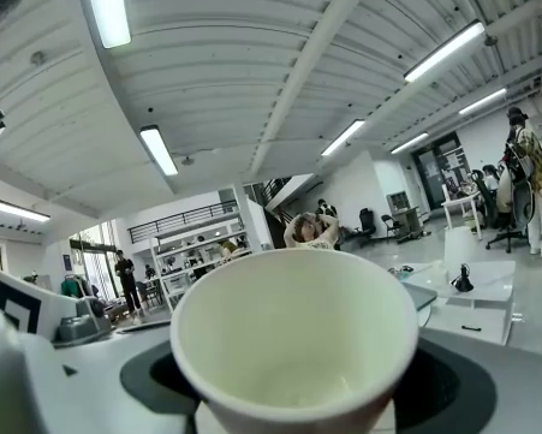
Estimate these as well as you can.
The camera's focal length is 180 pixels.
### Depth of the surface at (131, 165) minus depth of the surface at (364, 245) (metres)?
-2.53

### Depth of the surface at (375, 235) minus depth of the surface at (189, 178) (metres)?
1.05

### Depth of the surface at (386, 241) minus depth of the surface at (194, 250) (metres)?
0.92

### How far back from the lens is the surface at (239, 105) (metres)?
2.35

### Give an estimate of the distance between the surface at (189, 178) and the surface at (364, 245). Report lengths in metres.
5.24

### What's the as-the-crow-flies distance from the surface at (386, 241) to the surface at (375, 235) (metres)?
0.44

